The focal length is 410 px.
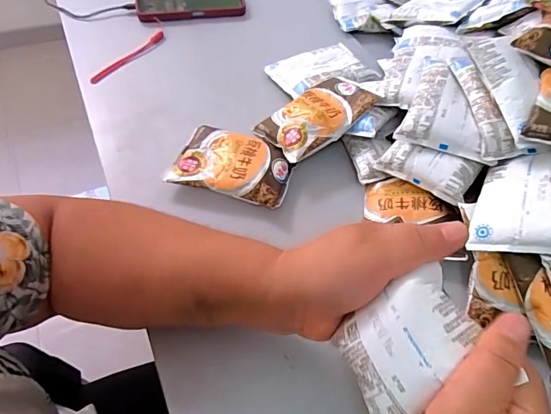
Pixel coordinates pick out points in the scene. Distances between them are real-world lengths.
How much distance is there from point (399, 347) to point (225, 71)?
1.559 ft

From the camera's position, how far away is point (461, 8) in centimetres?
53.5

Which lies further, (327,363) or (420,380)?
(327,363)

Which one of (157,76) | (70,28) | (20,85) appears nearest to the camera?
(157,76)

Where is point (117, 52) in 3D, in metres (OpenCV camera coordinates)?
(-0.219, -0.215, 0.594)

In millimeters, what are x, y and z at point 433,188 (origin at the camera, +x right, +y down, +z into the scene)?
(153, -18, 388)

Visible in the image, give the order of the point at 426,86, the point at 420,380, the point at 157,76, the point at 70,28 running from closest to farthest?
1. the point at 420,380
2. the point at 426,86
3. the point at 157,76
4. the point at 70,28

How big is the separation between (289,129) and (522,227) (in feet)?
0.813

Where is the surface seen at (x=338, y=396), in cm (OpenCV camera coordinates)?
(4.9, 14.8, 31.7)

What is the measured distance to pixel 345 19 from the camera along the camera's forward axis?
0.654m

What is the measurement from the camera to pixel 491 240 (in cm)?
33.1

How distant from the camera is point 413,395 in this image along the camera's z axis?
22.8 centimetres

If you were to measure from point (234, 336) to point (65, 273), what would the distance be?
0.137m

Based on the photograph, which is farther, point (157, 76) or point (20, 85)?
point (20, 85)

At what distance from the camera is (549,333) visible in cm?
30.5

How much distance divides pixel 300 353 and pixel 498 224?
199mm

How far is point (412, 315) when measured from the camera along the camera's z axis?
23.5 cm

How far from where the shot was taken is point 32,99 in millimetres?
1804

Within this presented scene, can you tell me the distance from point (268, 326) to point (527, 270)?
21.5 centimetres

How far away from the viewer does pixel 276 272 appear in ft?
0.910

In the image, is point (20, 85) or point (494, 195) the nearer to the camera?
point (494, 195)

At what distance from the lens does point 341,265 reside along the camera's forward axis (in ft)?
0.836

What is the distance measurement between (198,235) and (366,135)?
0.227 meters
